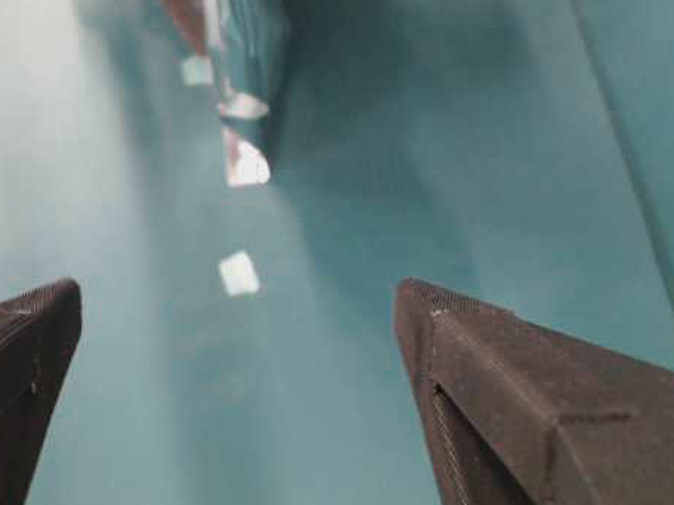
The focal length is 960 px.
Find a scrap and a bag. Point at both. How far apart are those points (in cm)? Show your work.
Scrap: at (240, 275), depth ≈ 37.0 cm
Bag: at (241, 2), depth ≈ 23.1 cm
Difference across the image ≈ 6.7 cm
Depth difference = 37.0 − 23.1 = 13.9 cm
Straight-line distance = √(difference across the image² + depth difference²) = √(6.7² + 13.9²) = 15.4 cm
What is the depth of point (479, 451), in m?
0.12
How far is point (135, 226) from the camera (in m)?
0.38
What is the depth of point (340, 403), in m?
0.35
